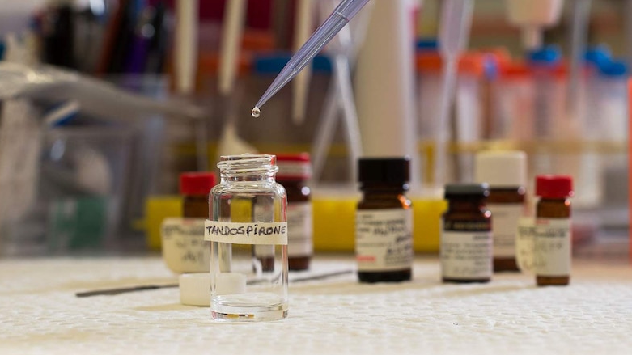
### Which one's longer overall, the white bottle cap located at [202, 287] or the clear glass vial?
clear glass vial

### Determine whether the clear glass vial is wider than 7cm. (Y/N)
N

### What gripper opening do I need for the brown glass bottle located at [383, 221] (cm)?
2.3

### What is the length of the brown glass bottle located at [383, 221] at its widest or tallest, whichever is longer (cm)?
5.0

